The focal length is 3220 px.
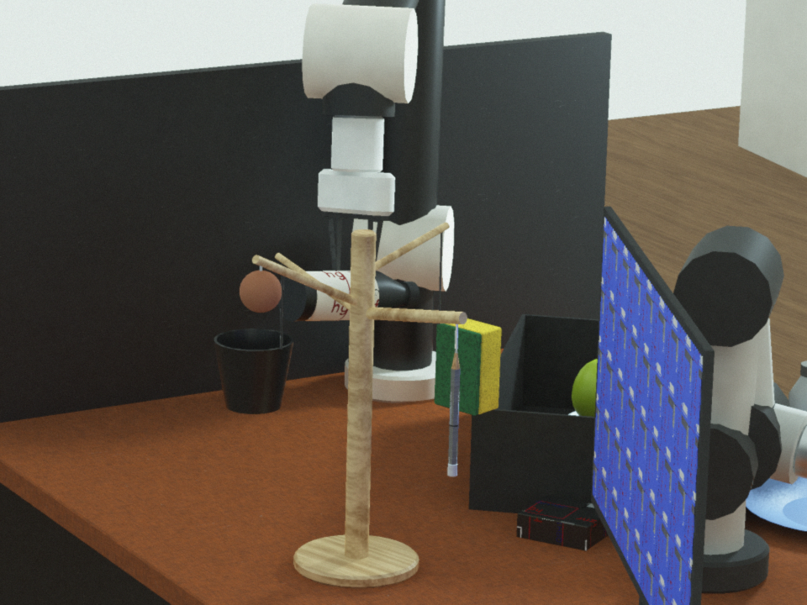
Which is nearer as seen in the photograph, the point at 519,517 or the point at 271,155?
the point at 519,517

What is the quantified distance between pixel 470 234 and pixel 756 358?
87.5 cm

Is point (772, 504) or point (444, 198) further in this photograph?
point (444, 198)

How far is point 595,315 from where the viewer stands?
4332mm

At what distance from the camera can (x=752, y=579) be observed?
3416mm

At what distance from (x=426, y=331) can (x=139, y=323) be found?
361mm

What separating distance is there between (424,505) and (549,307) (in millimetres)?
695

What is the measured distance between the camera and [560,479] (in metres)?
3.616

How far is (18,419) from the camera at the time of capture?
391.9cm

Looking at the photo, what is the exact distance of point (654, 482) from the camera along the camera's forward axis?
3004 mm

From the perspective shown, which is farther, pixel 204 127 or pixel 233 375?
pixel 204 127

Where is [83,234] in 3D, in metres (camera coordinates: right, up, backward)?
(-0.388, 0.083, -3.902)

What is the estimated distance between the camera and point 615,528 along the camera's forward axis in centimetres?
320.5

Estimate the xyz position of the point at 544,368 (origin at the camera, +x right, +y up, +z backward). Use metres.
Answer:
(0.175, -0.082, -4.001)

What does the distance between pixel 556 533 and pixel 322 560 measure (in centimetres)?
27.6

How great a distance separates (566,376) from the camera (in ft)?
13.118

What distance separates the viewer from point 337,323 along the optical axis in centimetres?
412.2
